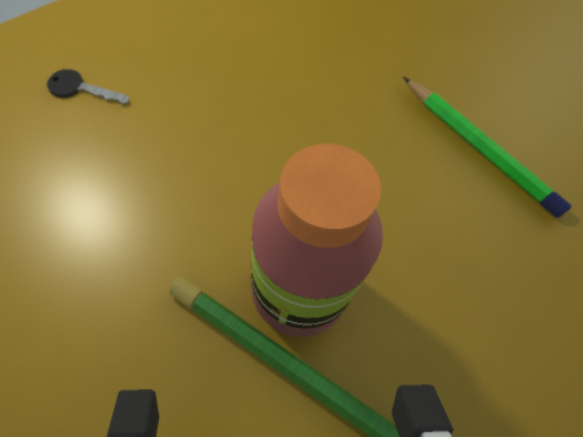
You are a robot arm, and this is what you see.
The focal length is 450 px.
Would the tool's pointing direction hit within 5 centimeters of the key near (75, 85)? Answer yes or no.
no
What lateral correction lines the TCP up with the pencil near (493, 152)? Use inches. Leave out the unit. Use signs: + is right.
+5.0
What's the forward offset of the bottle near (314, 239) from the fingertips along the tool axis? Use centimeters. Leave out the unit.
2.4
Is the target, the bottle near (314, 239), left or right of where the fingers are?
right
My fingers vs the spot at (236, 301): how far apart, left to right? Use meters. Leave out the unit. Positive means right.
-0.012
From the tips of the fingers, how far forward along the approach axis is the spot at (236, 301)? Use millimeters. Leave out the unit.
76
